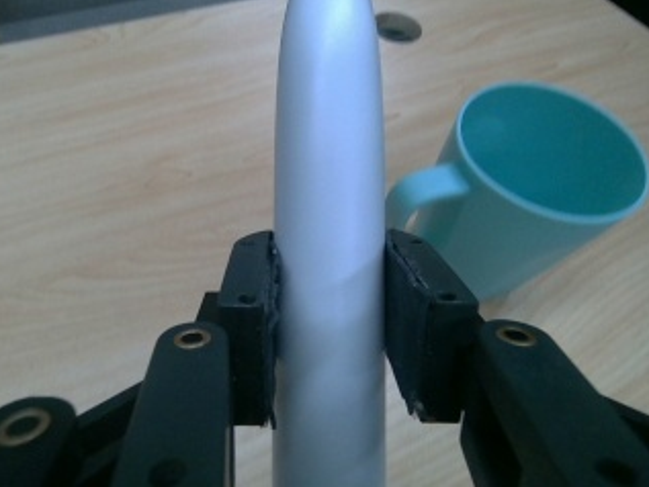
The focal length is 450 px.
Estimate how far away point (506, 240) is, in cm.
20.1
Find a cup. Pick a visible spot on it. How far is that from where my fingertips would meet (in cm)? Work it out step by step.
Where the fingertips would meet: pixel (318, 271), depth ≈ 11.4 cm
Cup: pixel (537, 176), depth ≈ 25.5 cm
Forward = object depth - fingertip depth = 25.5 - 11.4 = 14.1 cm
Right of the fingertips ≈ 13.9 cm
Down from the fingertips ≈ -4.5 cm
Distance = sqrt(forward^2 + right^2 + down^2) = sqrt(14.1^2 + 13.9^2 + (-4.5)^2) = 20.3 cm
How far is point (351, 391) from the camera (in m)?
0.089
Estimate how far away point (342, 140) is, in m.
0.089
